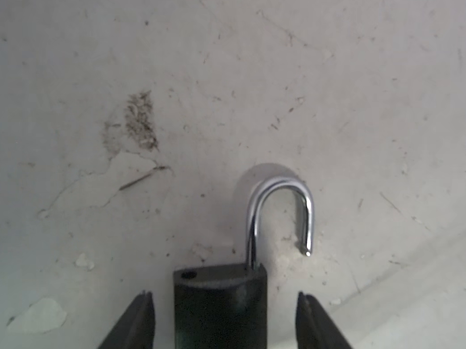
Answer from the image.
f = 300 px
What would it take, sideways and vertically, for the arm to point at the black padlock @ (221, 320)? (in cm) Tell me briefly.
That's 0.2 cm to the left and 0.4 cm down.
